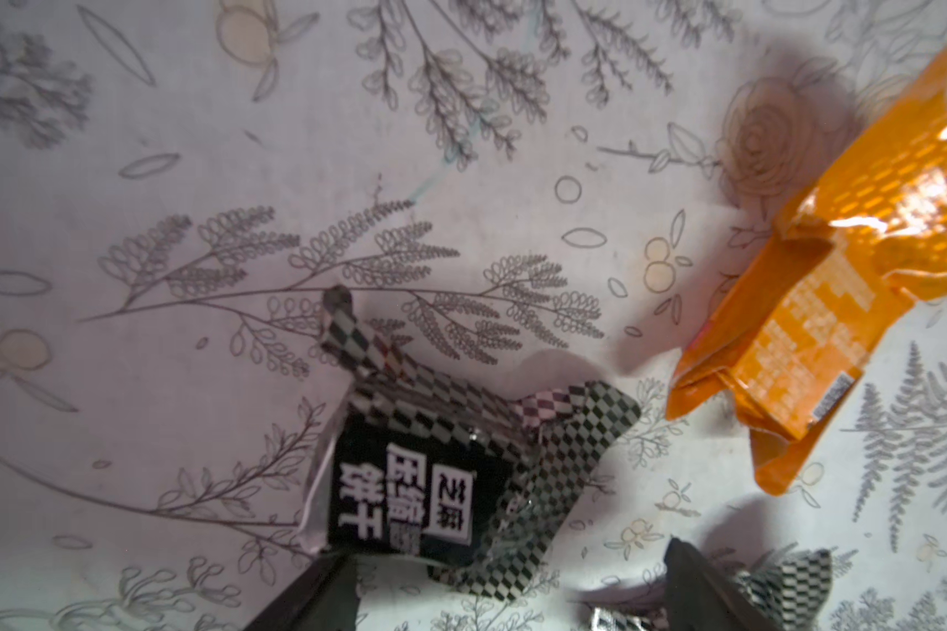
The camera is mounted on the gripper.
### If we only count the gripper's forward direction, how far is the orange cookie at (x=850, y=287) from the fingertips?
About 0.020 meters

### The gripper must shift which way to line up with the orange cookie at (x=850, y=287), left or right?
Right

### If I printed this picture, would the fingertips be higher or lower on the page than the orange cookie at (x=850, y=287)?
Lower

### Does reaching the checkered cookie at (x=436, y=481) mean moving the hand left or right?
Left

